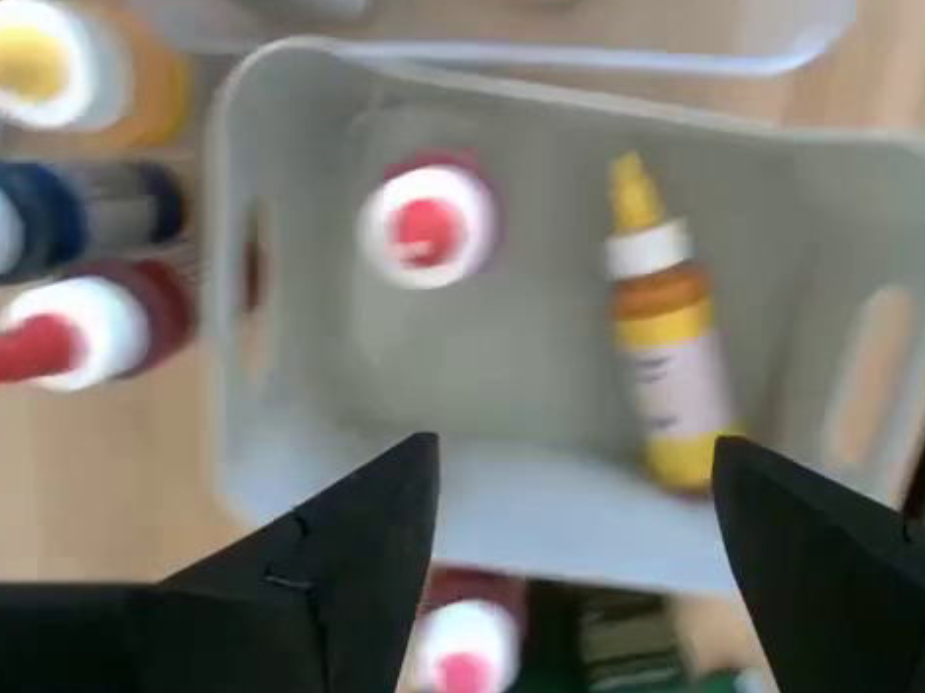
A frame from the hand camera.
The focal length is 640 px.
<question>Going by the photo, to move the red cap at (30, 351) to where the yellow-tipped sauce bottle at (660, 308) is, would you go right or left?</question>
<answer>right</answer>
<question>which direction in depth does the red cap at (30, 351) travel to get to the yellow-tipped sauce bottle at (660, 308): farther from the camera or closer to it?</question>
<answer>farther</answer>
